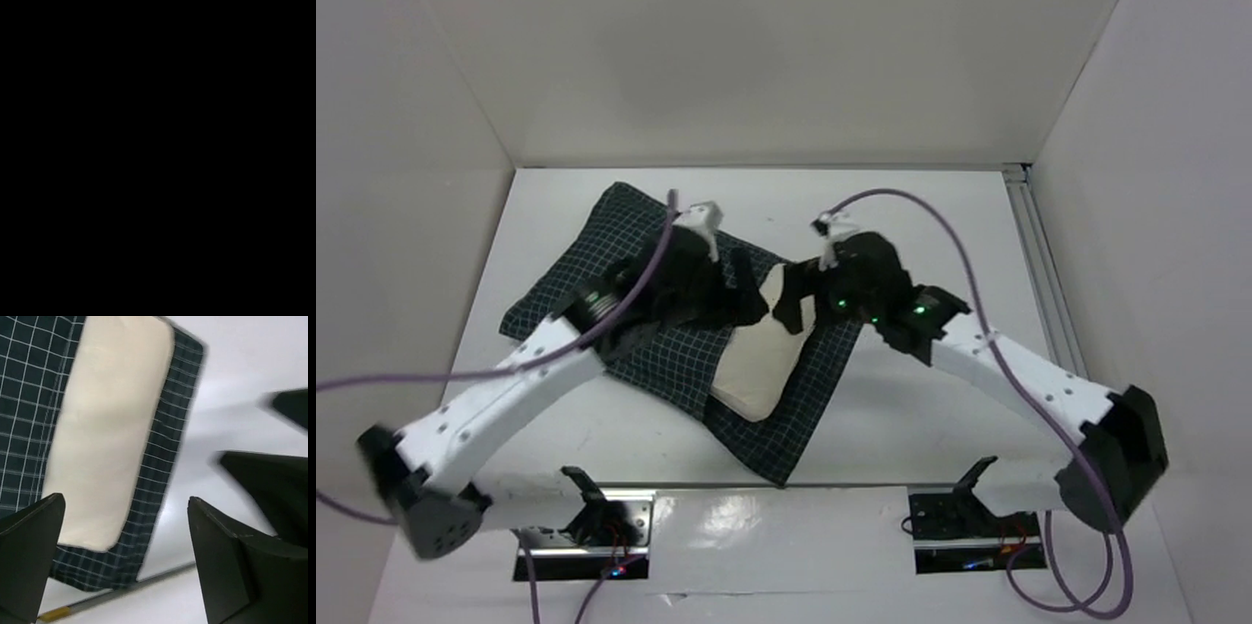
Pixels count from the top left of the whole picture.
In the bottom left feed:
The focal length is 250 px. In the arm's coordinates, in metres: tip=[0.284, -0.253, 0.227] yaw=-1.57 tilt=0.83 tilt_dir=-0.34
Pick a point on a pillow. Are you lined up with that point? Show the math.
Pillow: at (106, 439)
Going straight down, the gripper lands at: (88, 474)
Offset right in the picture ≈ 0.019 m
Offset up in the picture ≈ 0.038 m
Picture right, in the arm's axes = (cos(yaw), sin(yaw)) = (cos(-1.57), sin(-1.57)) = (0.001, -1.000)
Picture up, in the arm's axes = (-sin(yaw), cos(yaw)) = (1.000, 0.001)
Move = offset right × picture right + offset up × picture up = 0.019 × (0.001, -1.000) + 0.038 × (1.000, 0.001) = (0.038, -0.019) m
Target = tip + move = (0.284, -0.253) + (0.038, -0.019) = (0.322, -0.272) m
Length of the move = √(0.038² + (-0.019)²) = 0.042 m
Lined up (within 0.02 m)? 0.042 ≥ 0.02, so no
